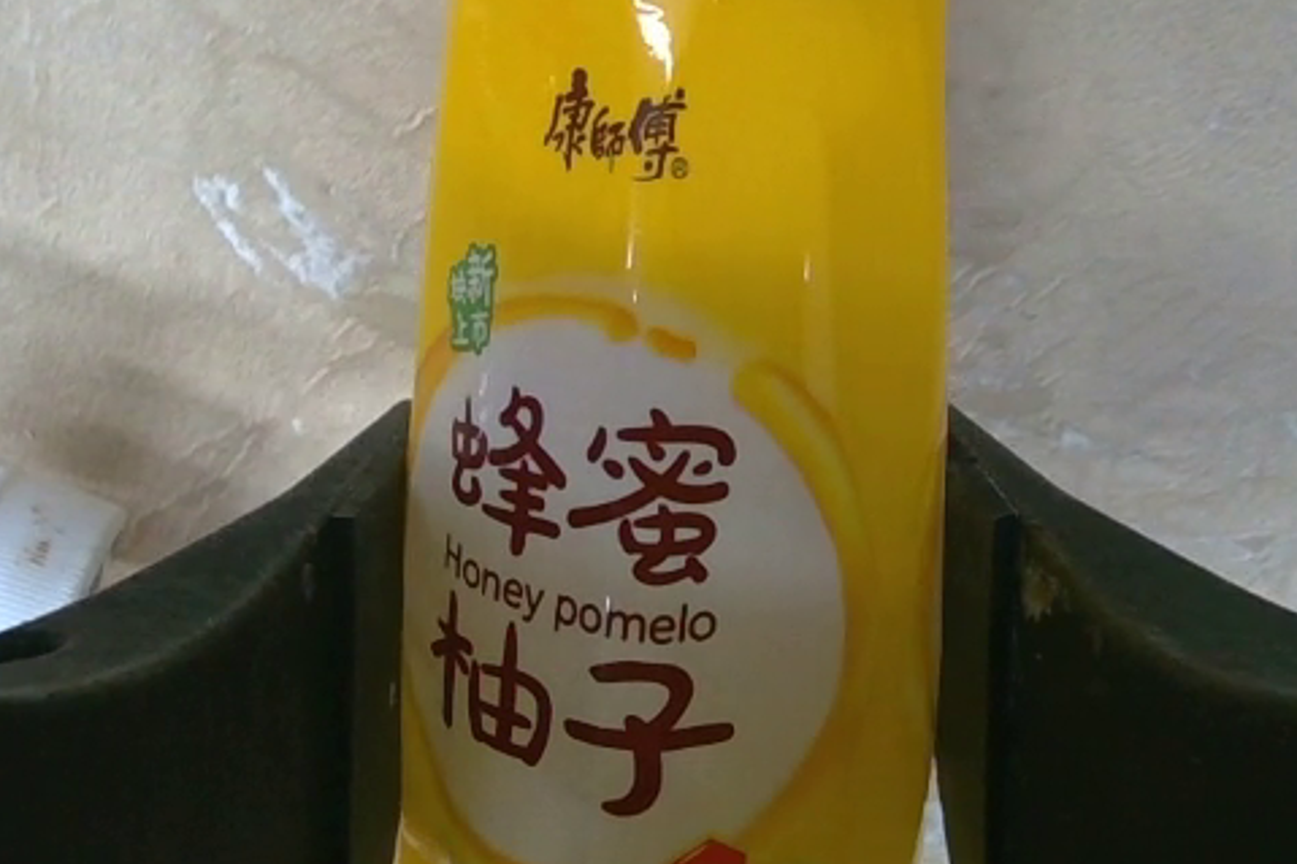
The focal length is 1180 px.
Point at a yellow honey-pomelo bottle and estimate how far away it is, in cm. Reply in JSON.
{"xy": [675, 456], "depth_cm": 10.2}
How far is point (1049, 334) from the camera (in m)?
0.178
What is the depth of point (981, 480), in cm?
11.2
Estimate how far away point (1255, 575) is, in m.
0.199
